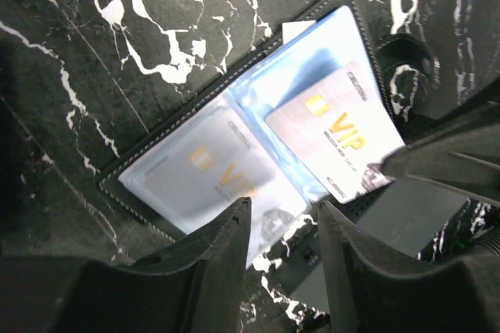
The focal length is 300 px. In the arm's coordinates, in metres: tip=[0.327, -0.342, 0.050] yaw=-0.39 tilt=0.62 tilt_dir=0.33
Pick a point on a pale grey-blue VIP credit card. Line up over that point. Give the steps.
Pale grey-blue VIP credit card: at (207, 166)
Going straight down, the gripper lands at: (262, 182)
Offset right in the image ≈ -0.029 m
Offset up in the image ≈ 0.016 m
Image right, in the arm's axes = (cos(yaw), sin(yaw)) = (cos(-0.39), sin(-0.39)) = (0.925, -0.380)
Image up, in the arm's axes = (-sin(yaw), cos(yaw)) = (0.380, 0.925)
Move = offset right × image right + offset up × image up = -0.029 × (0.925, -0.380) + 0.016 × (0.380, 0.925) = (-0.021, 0.026) m
Target = tip + move = (0.327, -0.342) + (-0.021, 0.026) = (0.306, -0.316) m
Distance to move = √((-0.021)² + 0.026²) = 0.033 m
Lined up to begin with (within 0.02 m)? 0.033 ≥ 0.02, so no
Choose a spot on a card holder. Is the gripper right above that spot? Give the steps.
Card holder: at (112, 186)
Going straight down, the gripper lands at: (262, 182)
Offset right in the image ≈ -0.073 m
Offset up in the image ≈ 0.013 m
Image right, in the arm's axes = (cos(yaw), sin(yaw)) = (cos(-0.39), sin(-0.39)) = (0.925, -0.380)
Image up, in the arm's axes = (-sin(yaw), cos(yaw)) = (0.380, 0.925)
Move = offset right × image right + offset up × image up = -0.073 × (0.925, -0.380) + 0.013 × (0.380, 0.925) = (-0.063, 0.040) m
Target = tip + move = (0.327, -0.342) + (-0.063, 0.040) = (0.264, -0.302) m
Distance to move = √((-0.063)² + 0.040²) = 0.075 m
Lined up (within 0.02 m)? 0.075 ≥ 0.02, so no
